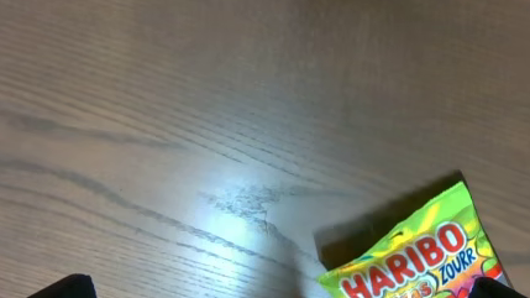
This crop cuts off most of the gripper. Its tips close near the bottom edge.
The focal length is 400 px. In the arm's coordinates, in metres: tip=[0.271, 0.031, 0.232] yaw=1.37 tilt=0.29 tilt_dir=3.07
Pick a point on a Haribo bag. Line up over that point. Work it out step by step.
Haribo bag: pixel (421, 285)
Where the gripper would land: (286, 147)
Offset right in the picture ~ 0.111 m
Offset up in the picture ~ -0.106 m
Picture right, in the arm's axes = (cos(yaw), sin(yaw)) = (cos(1.37), sin(1.37)) = (0.199, 0.980)
Picture up, in the arm's axes = (-sin(yaw), cos(yaw)) = (-0.980, 0.199)
Move = offset right * picture right + offset up * picture up = 0.111 * (0.199, 0.980) + (-0.106) * (-0.980, 0.199) = (0.126, 0.088) m
Goal = tip + move = (0.271, 0.031) + (0.126, 0.088) = (0.397, 0.119) m
Distance to move = sqrt(0.126**2 + 0.088**2) = 0.154 m
Already lined up (within 0.02 m)? 0.154 >= 0.02, so no
